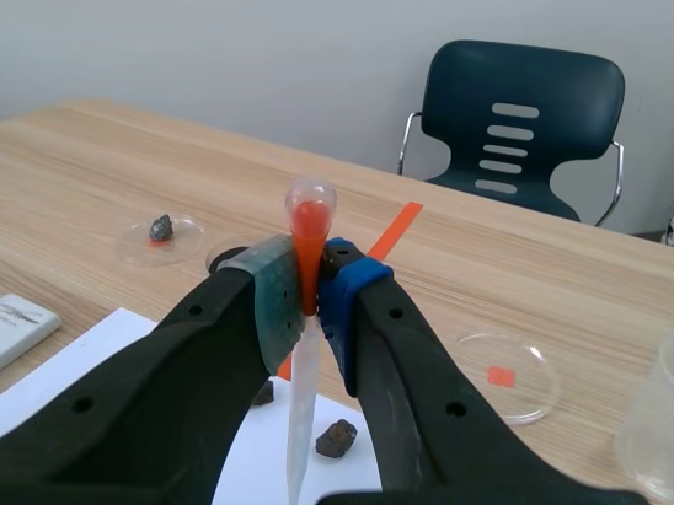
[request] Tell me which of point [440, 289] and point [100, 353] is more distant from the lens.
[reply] point [440, 289]
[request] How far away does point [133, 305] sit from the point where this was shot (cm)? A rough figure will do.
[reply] around 45 cm
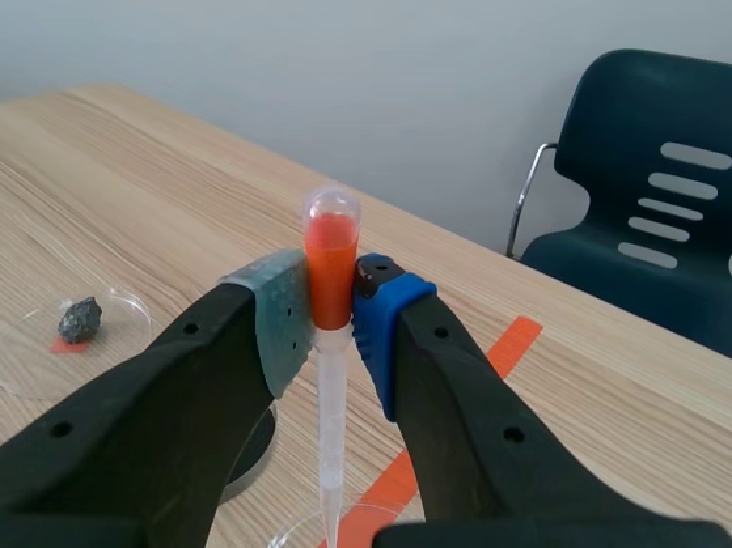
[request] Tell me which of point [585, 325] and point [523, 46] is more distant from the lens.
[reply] point [523, 46]
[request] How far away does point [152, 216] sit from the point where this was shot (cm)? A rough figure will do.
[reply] around 46 cm
